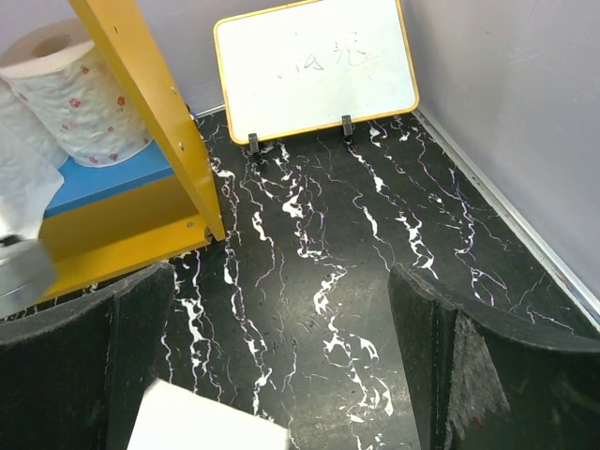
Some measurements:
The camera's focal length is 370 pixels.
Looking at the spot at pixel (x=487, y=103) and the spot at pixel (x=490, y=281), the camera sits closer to the spot at pixel (x=490, y=281).
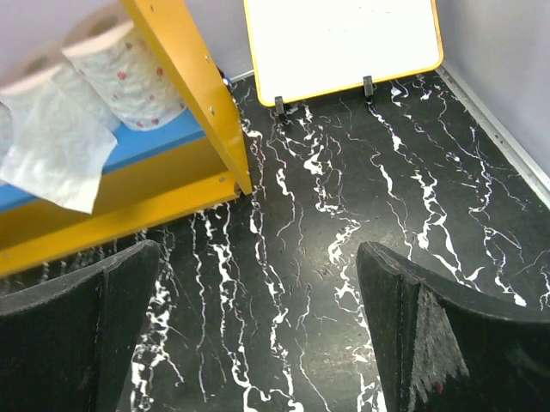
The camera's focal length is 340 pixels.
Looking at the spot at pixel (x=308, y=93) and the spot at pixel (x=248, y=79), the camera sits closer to the spot at pixel (x=308, y=93).
